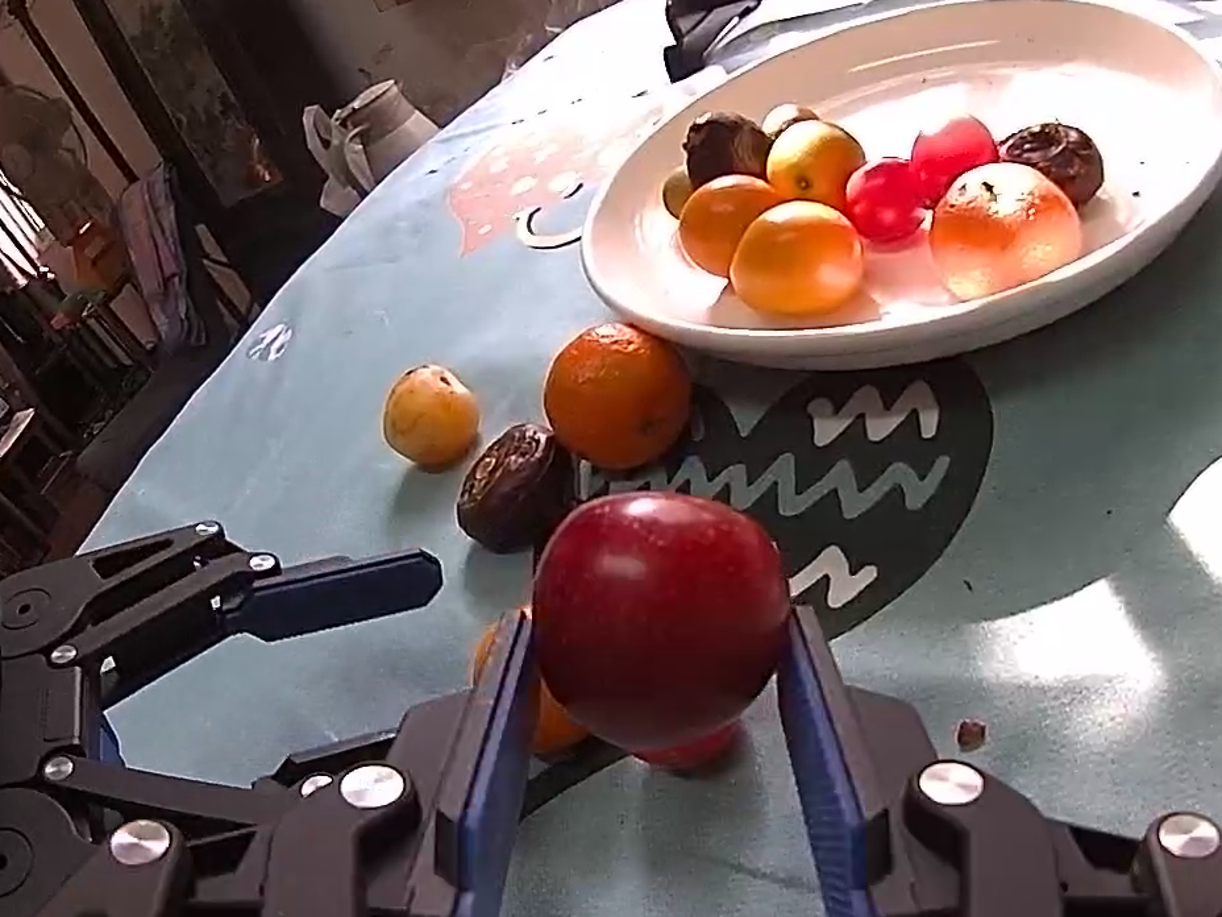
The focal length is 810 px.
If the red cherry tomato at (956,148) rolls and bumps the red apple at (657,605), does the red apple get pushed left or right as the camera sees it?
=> Left
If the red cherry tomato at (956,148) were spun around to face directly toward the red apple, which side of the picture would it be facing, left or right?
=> Left
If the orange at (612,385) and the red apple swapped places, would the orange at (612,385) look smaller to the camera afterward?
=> No
